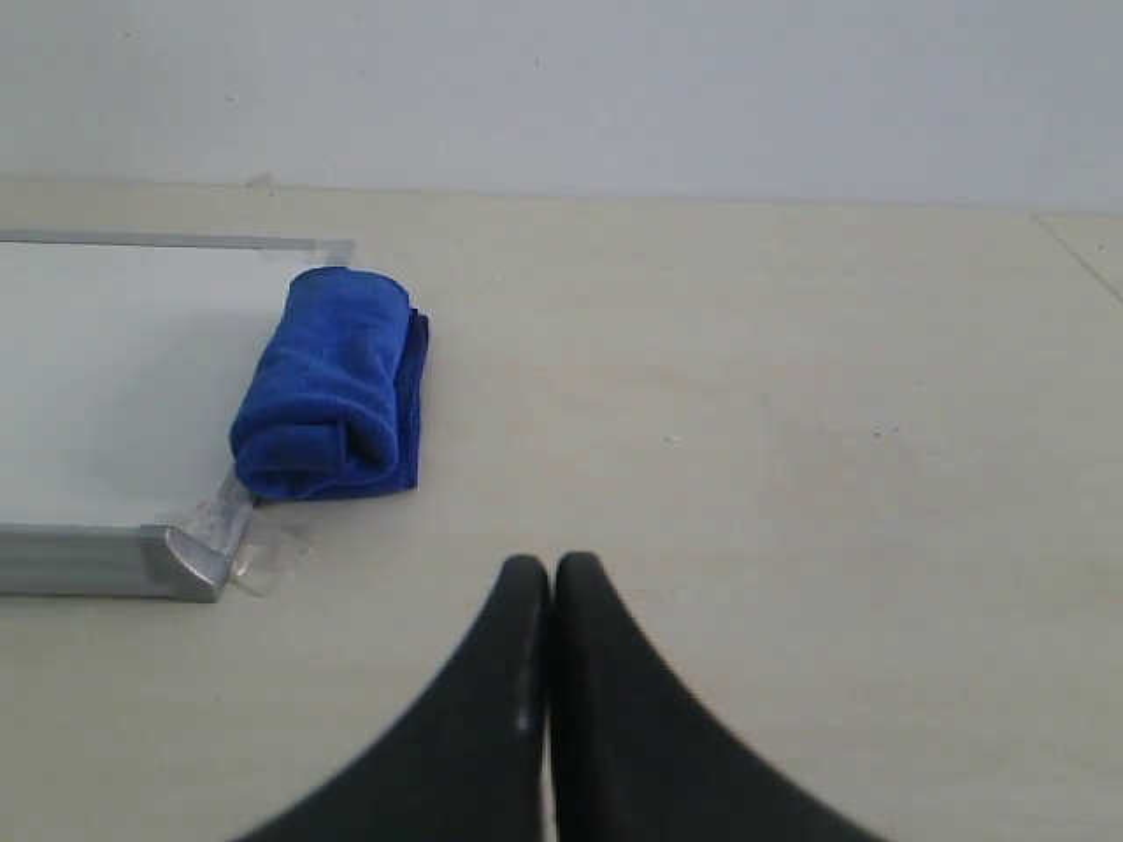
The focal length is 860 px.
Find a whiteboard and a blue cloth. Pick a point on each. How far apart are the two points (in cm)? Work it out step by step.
Whiteboard: pixel (130, 342), depth ≈ 48.1 cm
Blue cloth: pixel (325, 428), depth ≈ 36.6 cm
Offset across the image ≈ 14.4 cm
Depth offset = 48.1 − 36.6 = 11.5 cm
Straight-line distance = √(offset across the image² + depth offset²) = √(14.4² + 11.5²) = 18.4 cm
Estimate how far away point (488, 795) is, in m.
0.07
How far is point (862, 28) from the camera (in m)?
0.58
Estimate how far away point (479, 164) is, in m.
0.64
